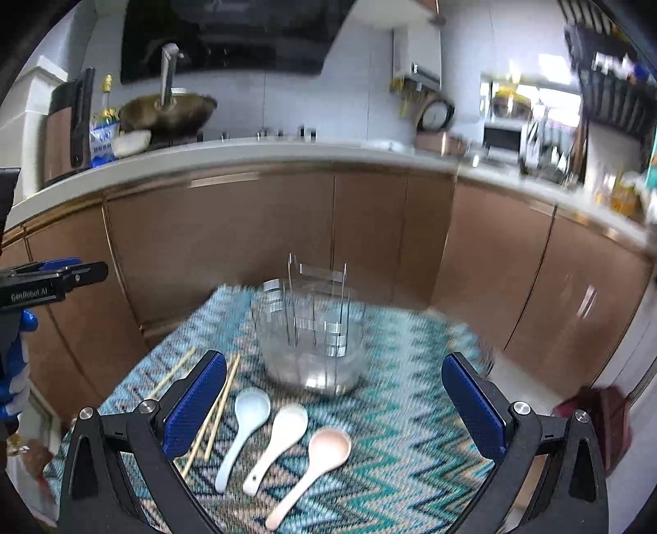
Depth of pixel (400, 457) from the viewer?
24.6 centimeters
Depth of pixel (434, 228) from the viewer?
97.1 centimeters
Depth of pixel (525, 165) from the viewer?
67.3 centimeters
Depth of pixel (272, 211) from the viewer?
58.3 centimeters
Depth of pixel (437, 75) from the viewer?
111.4 centimeters
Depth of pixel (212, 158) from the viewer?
44.1 centimeters
